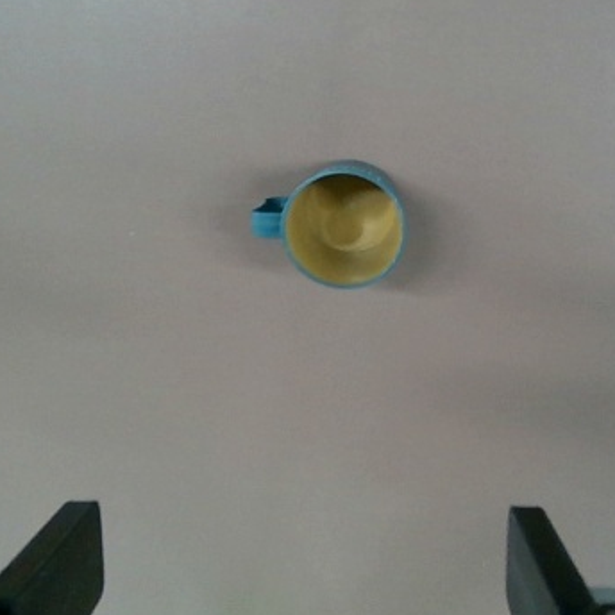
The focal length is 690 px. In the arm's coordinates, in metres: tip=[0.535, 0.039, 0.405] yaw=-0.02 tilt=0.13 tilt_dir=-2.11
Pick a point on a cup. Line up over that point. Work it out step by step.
Cup: pixel (338, 226)
Going straight down, the gripper lands at: (369, 230)
Offset right in the picture ≈ -0.025 m
Offset up in the picture ≈ 0.003 m
Picture right, in the arm's axes = (cos(yaw), sin(yaw)) = (cos(-0.02), sin(-0.02)) = (1.000, -0.020)
Picture up, in the arm's axes = (-sin(yaw), cos(yaw)) = (0.020, 1.000)
Move = offset right × picture right + offset up × picture up = -0.025 × (1.000, -0.020) + 0.003 × (0.020, 1.000) = (-0.025, 0.004) m
New position = tip + move = (0.535, 0.039) + (-0.025, 0.004) = (0.510, 0.043) m
Distance to move = √((-0.025)² + 0.004²) = 0.025 m
Lined up to begin with (within 0.02 m)? 0.025 ≥ 0.02, so no
